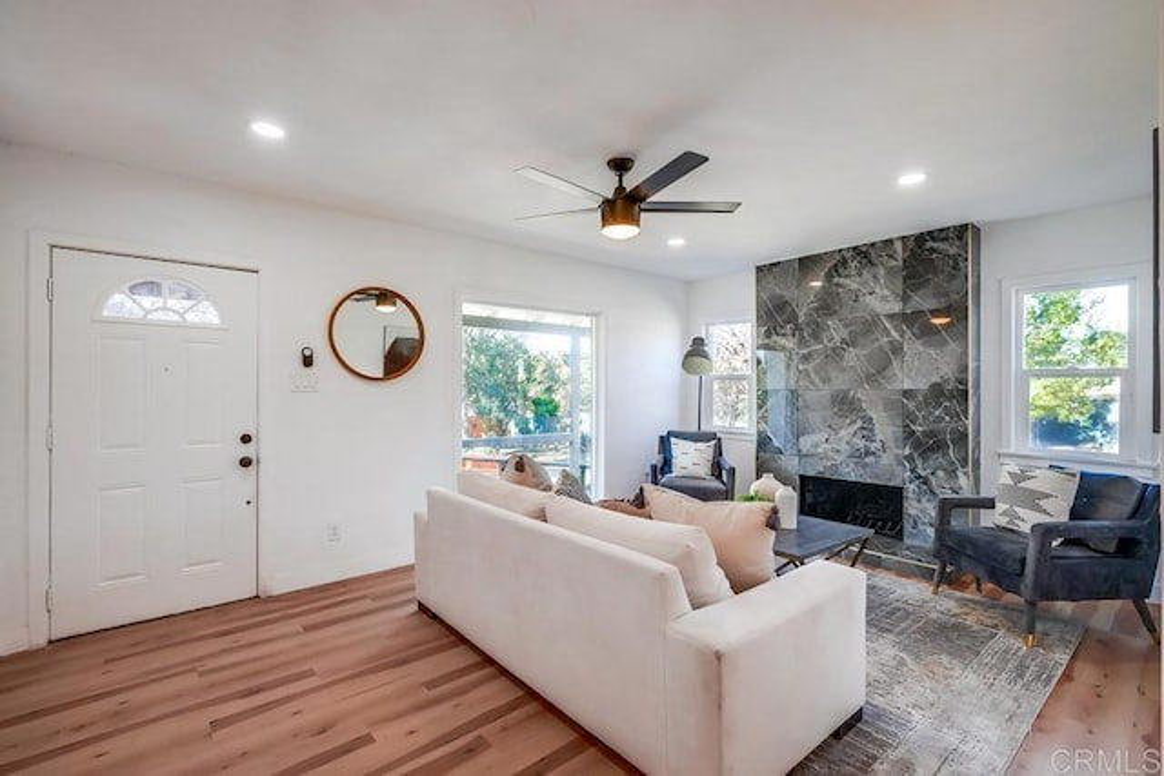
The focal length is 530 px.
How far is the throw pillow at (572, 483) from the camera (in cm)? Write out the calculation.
Edges: (553, 490), (592, 501)
Real size: about 20.9 cm
Size in pixels = sqrt((592 - 553)^2 + (501 - 490)^2) = 41 px
Depth = focal length * real size / size in pixels = 530 * 20.9 / 41 = 270.2 cm
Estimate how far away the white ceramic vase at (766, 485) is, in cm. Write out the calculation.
Edges: (749, 486), (782, 486)
Real size: about 20.7 cm
Size in pixels = 782 - 749 = 33 px
Depth = focal length * real size / size in pixels = 530 * 20.7 / 33 = 332.5 cm
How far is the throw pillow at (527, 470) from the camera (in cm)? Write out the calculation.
Edges: (501, 470), (552, 484)
Real size: about 29.3 cm
Size in pixels = sqrt((552 - 501)^2 + (484 - 470)^2) = 53 px
Depth = focal length * real size / size in pixels = 530 * 29.3 / 53 = 293.0 cm
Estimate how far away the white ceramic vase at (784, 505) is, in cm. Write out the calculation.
Edges: (786, 485), (786, 529)
Real size: about 27.5 cm
Size in pixels = 529 - 485 = 44 px
Depth = focal length * real size / size in pixels = 530 * 27.5 / 44 = 331.2 cm
